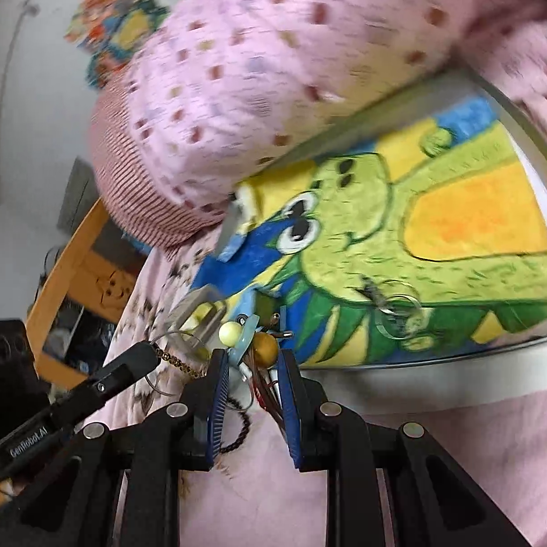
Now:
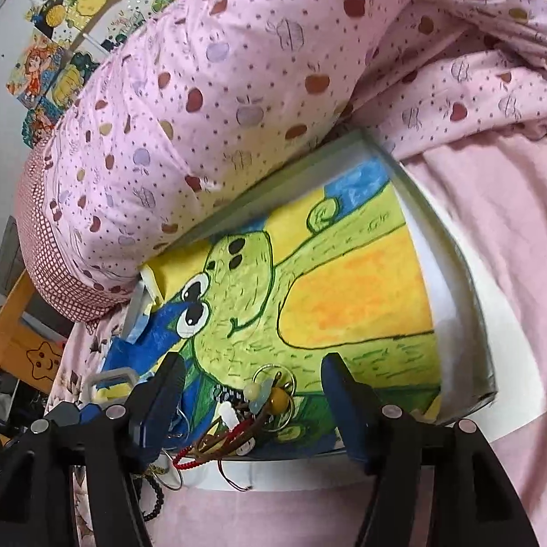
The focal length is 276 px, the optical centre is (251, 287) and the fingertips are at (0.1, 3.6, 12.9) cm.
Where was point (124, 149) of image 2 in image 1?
[233, 59]
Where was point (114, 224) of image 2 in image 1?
[219, 133]
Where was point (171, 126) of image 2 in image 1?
[292, 36]
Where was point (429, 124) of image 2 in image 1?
[529, 76]
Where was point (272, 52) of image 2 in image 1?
out of view
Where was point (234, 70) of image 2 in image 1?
out of view
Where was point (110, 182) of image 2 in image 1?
[215, 92]
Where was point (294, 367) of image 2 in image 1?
[421, 278]
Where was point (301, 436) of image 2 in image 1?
[433, 345]
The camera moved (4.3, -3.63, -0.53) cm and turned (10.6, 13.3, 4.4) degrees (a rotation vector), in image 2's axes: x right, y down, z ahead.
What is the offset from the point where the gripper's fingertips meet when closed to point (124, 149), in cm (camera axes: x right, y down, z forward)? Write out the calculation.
Same point in image 1: (233, 59)
Lens distortion: too large to triangulate
Depth ≈ 21.6 cm
Right of the camera ≈ -12.0 cm
Down from the camera ≈ -13.0 cm
Offset = (right, down, depth) - fingertips = (-12.0, -13.0, 21.6) - (0.1, 3.6, 12.9) = (-12.1, -16.6, 8.7) cm
Would the fingertips close on that exact spot? no
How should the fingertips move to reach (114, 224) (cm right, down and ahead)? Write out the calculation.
Same point in image 1: (219, 133)
Lens distortion: too large to triangulate
Depth ≈ 26.5 cm
Right of the camera ≈ -14.8 cm
Down from the camera ≈ -6.8 cm
Offset = (right, down, depth) - fingertips = (-14.8, -6.8, 26.5) - (0.1, 3.6, 12.9) = (-14.9, -10.4, 13.6) cm
Would the fingertips close on that exact spot? no
